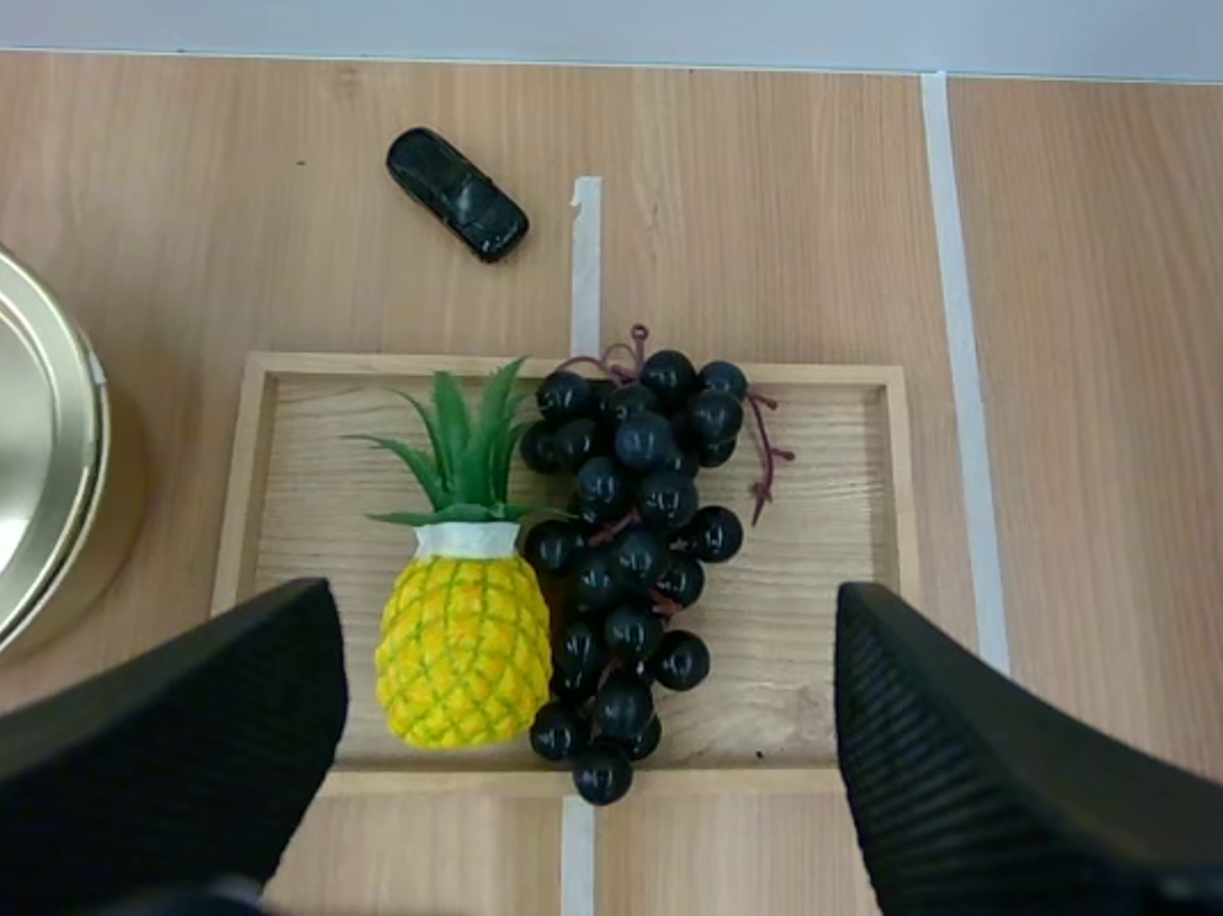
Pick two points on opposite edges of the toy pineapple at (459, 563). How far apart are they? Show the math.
Actual size: about 12.2 cm
Endpoints: (452, 379), (466, 745)
Size in pixels = sqrt((466 - 452)^2 + (745 - 379)^2) = 366 px
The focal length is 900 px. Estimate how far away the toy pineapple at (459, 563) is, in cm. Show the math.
Distance = focal length * actual size / size in pixels = 900 * 12.2 / 366 = 30.0 cm
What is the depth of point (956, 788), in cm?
7.7
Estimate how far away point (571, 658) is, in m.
0.311
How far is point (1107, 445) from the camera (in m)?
0.386
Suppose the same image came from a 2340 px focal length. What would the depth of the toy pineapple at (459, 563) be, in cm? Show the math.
Distance = focal length * actual size / size in pixels = 2340 * 12.2 / 366 = 78.0 cm
